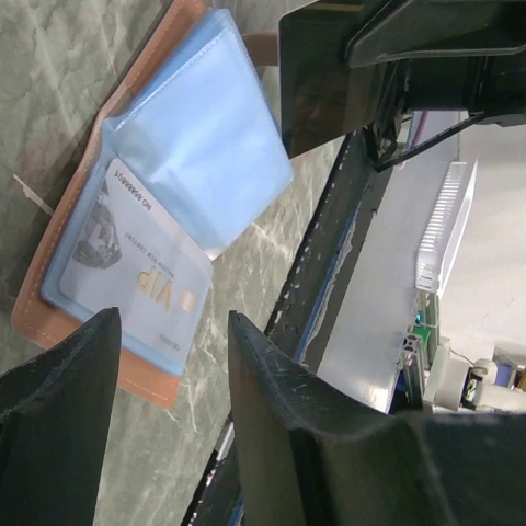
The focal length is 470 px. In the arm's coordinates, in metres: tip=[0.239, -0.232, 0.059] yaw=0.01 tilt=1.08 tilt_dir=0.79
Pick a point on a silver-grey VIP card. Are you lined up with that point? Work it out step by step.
Silver-grey VIP card: pixel (140, 271)
Going straight down, the gripper lands at: (96, 300)
Error right in the picture ≈ 0.026 m
Error up in the picture ≈ 0.006 m
Picture right, in the arm's axes = (cos(yaw), sin(yaw)) = (cos(0.01), sin(0.01)) = (1.000, 0.010)
Picture up, in the arm's axes = (-sin(yaw), cos(yaw)) = (-0.010, 1.000)
Move = error right × picture right + error up × picture up = 0.026 × (1.000, 0.010) + 0.006 × (-0.010, 1.000) = (0.026, 0.006) m
Goal = tip + move = (0.239, -0.232) + (0.026, 0.006) = (0.265, -0.226) m
Length of the move = √(0.026² + 0.006²) = 0.027 m
Lined up (within 0.02 m)? 0.027 ≥ 0.02, so no
